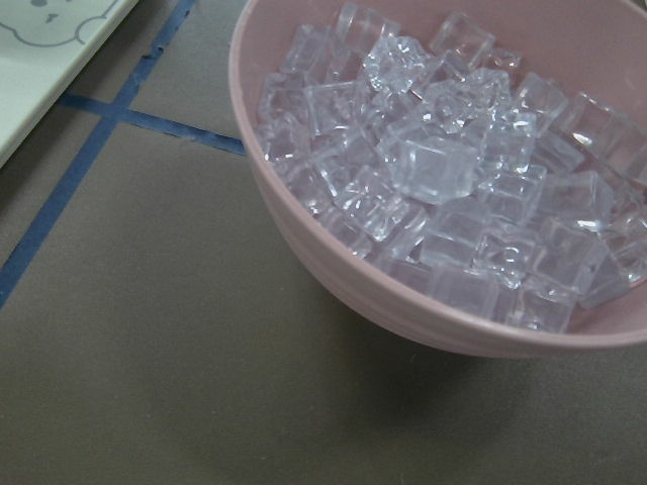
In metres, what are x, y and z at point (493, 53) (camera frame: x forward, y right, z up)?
(0.246, 0.089, 0.101)

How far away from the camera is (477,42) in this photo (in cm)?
24.5

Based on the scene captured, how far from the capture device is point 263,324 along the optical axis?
0.22 meters

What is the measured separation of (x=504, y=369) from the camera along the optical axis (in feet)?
0.73

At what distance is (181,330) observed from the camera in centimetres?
21.0

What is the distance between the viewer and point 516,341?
12.7cm

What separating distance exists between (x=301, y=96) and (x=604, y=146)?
5.83 inches

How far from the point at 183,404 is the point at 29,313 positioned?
0.260ft

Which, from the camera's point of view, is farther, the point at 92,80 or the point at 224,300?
the point at 92,80

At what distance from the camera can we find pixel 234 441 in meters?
0.19

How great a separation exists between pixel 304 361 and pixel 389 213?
77 mm

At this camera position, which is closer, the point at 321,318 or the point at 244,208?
the point at 321,318

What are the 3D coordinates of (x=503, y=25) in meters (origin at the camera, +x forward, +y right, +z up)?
(0.242, 0.093, 0.114)

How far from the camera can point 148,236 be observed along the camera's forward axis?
0.23m

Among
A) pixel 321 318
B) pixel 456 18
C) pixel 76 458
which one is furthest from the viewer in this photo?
pixel 456 18

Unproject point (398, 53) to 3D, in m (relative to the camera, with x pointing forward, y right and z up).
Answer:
(0.224, 0.036, 0.092)

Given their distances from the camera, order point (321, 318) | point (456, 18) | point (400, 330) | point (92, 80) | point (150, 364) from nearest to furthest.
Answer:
1. point (400, 330)
2. point (150, 364)
3. point (321, 318)
4. point (456, 18)
5. point (92, 80)

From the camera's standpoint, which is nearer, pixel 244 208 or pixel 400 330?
pixel 400 330

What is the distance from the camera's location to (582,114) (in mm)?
234

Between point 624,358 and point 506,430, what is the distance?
0.257 ft

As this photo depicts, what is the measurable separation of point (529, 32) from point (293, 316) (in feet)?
0.61

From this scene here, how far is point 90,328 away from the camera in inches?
8.06

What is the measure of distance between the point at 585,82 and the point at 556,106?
20 millimetres
